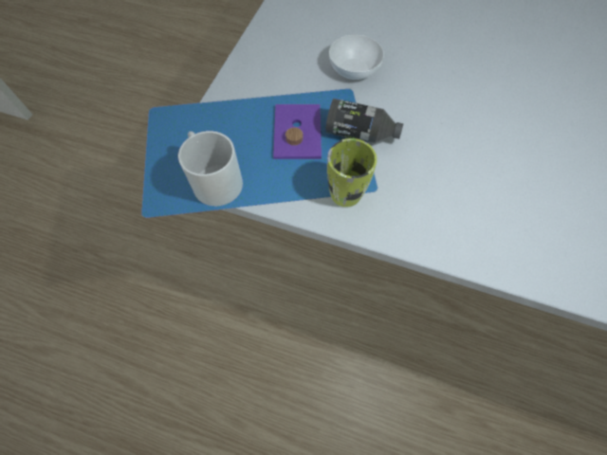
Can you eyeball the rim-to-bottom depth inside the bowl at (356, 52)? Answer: Approx. 4.1 centimetres.
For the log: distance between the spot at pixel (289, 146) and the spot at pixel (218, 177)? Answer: Approx. 18.1 centimetres.
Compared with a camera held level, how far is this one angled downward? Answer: Approx. 63 deg.
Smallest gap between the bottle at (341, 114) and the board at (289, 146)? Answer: Approx. 1.1 centimetres.
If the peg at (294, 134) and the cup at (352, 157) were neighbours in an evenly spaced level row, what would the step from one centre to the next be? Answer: Approx. 15.5 centimetres.
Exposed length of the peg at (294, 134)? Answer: Approx. 1.4 centimetres.
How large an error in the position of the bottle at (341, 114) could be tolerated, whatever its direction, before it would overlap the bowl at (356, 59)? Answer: Approx. 8.2 centimetres.
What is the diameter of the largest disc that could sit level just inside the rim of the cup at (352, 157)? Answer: Approx. 7.1 centimetres.
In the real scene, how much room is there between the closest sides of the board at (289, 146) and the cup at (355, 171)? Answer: Approx. 5.9 centimetres.
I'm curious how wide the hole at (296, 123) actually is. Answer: Approx. 2.0 centimetres.
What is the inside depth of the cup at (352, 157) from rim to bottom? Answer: Approx. 10.7 centimetres.
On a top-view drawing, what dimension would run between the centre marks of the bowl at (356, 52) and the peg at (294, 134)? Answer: Approx. 23.7 centimetres.
